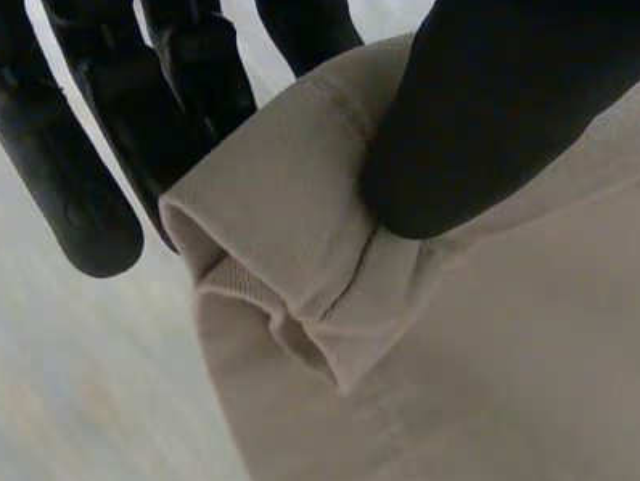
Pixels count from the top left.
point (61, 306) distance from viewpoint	0.521 meters
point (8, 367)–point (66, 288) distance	0.080 meters
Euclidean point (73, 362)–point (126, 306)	0.064 meters
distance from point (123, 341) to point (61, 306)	0.062 meters
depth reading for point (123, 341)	0.520 meters
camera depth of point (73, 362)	0.509 meters
